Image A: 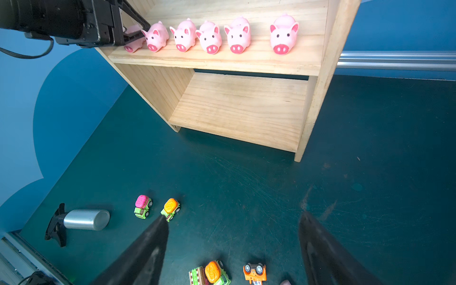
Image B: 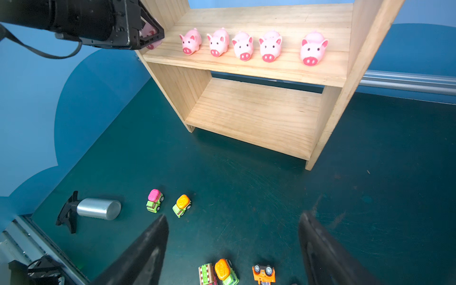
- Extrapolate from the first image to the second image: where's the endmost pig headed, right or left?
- left
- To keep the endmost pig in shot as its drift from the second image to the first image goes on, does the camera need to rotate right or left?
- right
